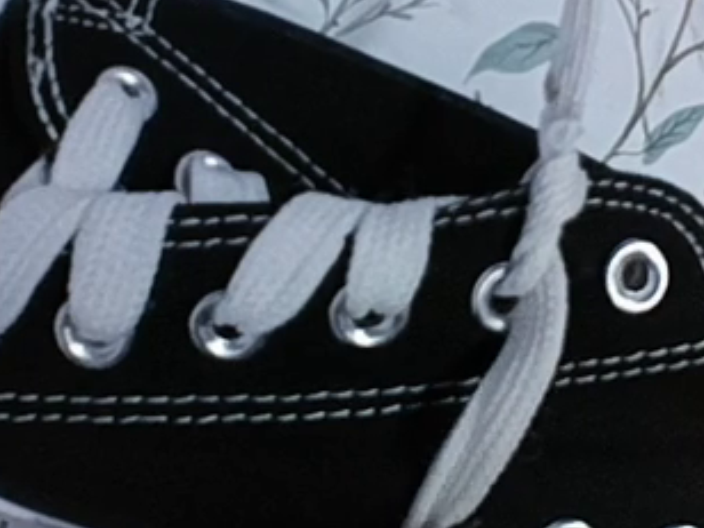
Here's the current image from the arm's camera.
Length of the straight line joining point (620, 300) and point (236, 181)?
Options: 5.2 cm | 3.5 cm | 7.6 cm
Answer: 5.2 cm
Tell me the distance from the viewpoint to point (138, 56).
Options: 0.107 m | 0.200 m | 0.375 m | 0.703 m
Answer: 0.107 m
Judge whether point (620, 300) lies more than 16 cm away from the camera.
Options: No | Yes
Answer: No
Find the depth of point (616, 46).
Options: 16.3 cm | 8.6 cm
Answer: 16.3 cm
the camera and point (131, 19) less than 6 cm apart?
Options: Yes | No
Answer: No
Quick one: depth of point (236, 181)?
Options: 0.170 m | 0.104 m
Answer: 0.104 m
